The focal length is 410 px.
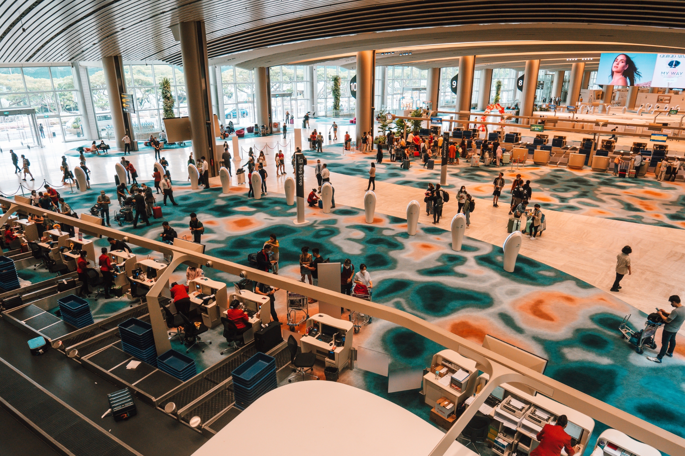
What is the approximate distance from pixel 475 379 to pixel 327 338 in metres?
2.68

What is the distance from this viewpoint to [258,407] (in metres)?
3.51

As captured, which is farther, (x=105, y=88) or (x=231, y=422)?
(x=105, y=88)

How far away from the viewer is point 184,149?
3203cm

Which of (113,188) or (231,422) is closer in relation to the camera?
(231,422)

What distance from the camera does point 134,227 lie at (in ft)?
49.0

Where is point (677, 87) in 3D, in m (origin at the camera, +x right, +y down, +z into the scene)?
(27.20, -11.38, 33.09)

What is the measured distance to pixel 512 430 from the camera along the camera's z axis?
576cm

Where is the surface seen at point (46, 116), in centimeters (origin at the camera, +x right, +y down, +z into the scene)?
(-2405, -903, 3312)

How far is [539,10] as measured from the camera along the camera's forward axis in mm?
15836

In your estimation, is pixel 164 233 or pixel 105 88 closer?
pixel 164 233

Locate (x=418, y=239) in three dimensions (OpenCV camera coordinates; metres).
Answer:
(2.60, 0.40, 13.93)

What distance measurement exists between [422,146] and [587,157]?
10204mm

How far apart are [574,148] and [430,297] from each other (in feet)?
71.9

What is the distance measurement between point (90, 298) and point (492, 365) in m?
10.0

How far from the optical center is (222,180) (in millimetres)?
19641

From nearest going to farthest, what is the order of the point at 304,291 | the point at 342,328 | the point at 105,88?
the point at 304,291, the point at 342,328, the point at 105,88

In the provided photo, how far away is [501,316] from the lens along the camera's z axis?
371 inches

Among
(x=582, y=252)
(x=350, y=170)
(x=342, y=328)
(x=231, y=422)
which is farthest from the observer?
(x=350, y=170)

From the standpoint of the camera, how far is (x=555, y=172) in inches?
939

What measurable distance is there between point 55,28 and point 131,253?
12960 millimetres

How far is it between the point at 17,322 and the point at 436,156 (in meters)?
24.6

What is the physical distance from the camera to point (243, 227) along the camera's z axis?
15000mm
